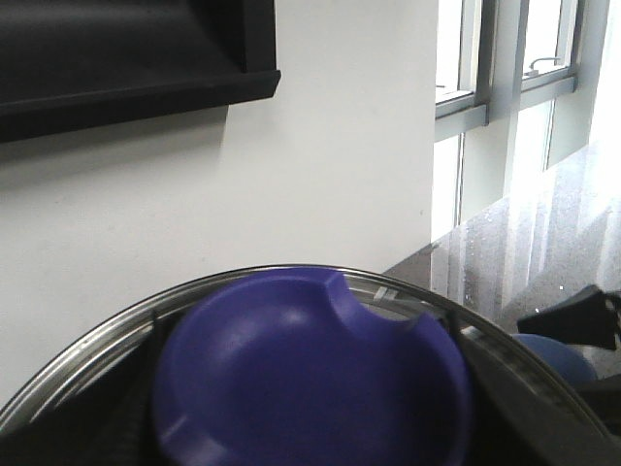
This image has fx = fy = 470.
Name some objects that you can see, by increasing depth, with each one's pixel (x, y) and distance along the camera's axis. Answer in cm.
round metal bowl: [81, 364], 13.8 cm
black shelf: [67, 65], 30.1 cm

